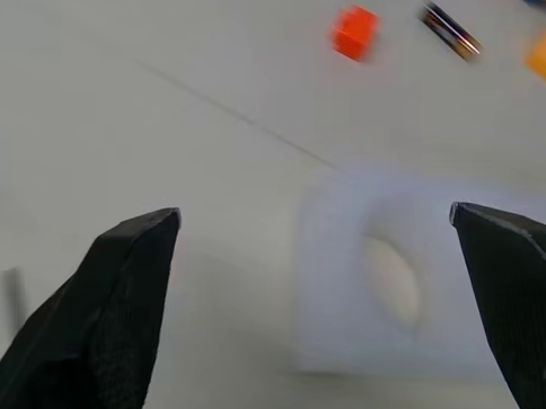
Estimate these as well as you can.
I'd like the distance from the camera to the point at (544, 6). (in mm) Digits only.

445

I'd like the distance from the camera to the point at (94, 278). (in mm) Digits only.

66

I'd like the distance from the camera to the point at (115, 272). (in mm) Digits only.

67

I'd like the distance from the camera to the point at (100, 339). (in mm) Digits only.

61

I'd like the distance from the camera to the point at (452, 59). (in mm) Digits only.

364

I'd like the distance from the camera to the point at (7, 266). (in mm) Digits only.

189

